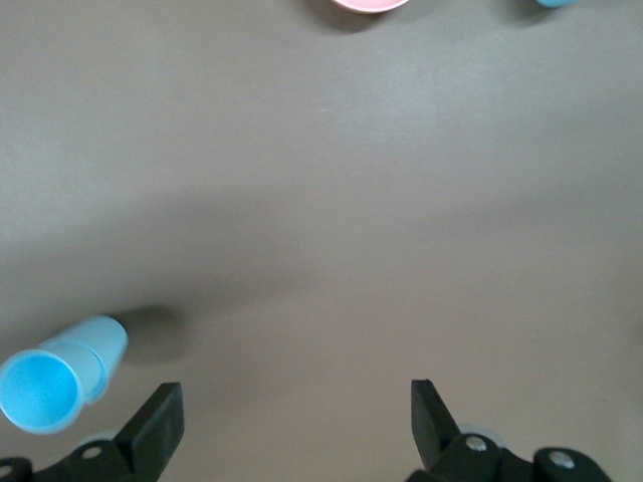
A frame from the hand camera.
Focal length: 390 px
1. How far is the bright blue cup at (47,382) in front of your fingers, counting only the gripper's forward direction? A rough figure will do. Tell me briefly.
208 mm from the fingertips.
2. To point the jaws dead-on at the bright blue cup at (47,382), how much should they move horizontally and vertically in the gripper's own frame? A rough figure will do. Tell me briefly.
You'd move 260 mm to the left and 102 mm down.
